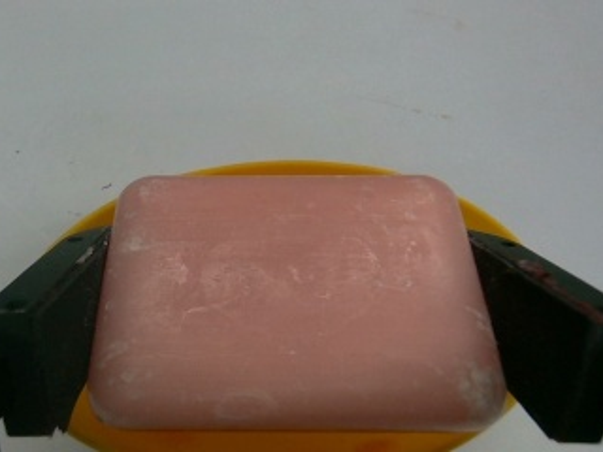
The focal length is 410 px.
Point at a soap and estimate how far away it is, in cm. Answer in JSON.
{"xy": [291, 317], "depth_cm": 7.2}
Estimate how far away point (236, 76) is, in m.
0.20
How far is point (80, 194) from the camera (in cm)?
16.9
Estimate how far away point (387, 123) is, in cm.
19.3
